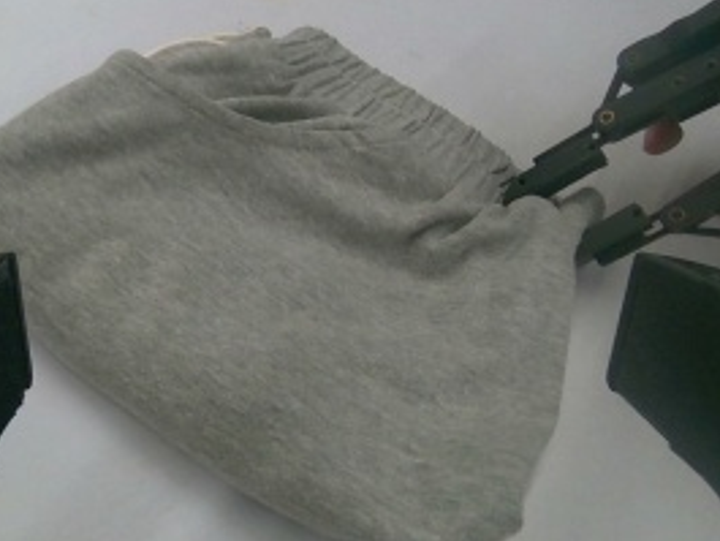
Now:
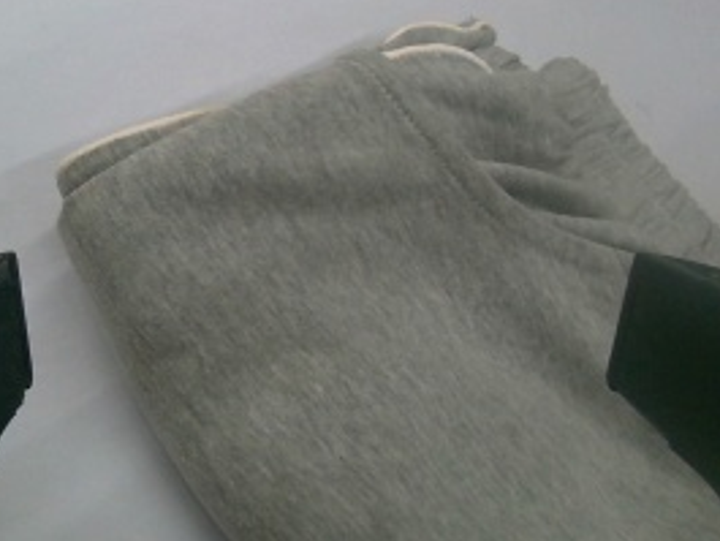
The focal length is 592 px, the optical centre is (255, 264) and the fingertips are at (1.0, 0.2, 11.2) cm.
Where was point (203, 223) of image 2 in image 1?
[25, 178]
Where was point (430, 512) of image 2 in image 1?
[204, 316]
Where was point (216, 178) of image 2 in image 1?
[23, 145]
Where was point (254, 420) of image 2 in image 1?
[74, 286]
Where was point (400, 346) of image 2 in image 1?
[181, 227]
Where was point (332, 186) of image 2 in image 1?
[110, 137]
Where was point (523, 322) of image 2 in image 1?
[283, 199]
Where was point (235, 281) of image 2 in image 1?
[51, 207]
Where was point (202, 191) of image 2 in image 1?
[17, 156]
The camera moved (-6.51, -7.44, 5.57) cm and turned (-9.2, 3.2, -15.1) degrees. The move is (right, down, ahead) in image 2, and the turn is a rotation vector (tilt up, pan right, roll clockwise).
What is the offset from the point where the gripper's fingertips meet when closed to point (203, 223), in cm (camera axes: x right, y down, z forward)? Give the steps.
Match in image 1: (25, 178)
Lens distortion: small
With the camera's turn undone = (25, 178) rotated by (9.2, -3.2, 15.1) degrees = (20, 9)
Parallax in y = 9 - 223 = -214 px
Pixels from centre = 9 - 264 = -255 px
Depth = (focal length * move down - pixels from centre * move ahead) / parallax = (592 * (-7.44) - (-255) * 5.57) / (-214) = (-4404.48 - (-1420.35)) / (-214) = -2984.13 / (-214) = 13.9 cm
Right of the camera = (x - centre x) * depth / focal length = (203 - 255) * 13.9 / 592 = -1.2 cm
Down from the camera = (y - centre y) * depth / focal length = (223 - 264) * 13.9 / 592 = -1.0 cm
Offset = (right, down, depth) - fingertips = (-1.2, -1.0, 13.9) - (1.0, 0.2, 11.2) = (-2.2, -1.2, 2.7) cm
Would closing now pinch that exact spot? no
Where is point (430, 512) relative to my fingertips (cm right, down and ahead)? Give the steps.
Match in image 1: (204, 316)
Lens distortion: small
With the camera's turn undone = (204, 316) rotated by (9.2, -3.2, 15.1) degrees = (171, 202)
Parallax in y = 202 - 512 = -310 px
Pixels from centre = 202 - 264 = -62 px
Depth = (focal length * move down - pixels from centre * move ahead) / parallax = (592 * (-7.44) - (-62) * 5.57) / (-310) = (-4404.48 - (-345.34)) / (-310) = -4059.14 / (-310) = 13.1 cm
Right of the camera = (x - centre x) * depth / focal length = (430 - 255) * 13.1 / 592 = 3.9 cm
Down from the camera = (y - centre y) * depth / focal length = (512 - 264) * 13.1 / 592 = 5.5 cm
Offset = (right, down, depth) - fingertips = (3.9, 5.5, 13.1) - (1.0, 0.2, 11.2) = (2.9, 5.3, 1.9) cm
Would closing now pinch that exact spot? no
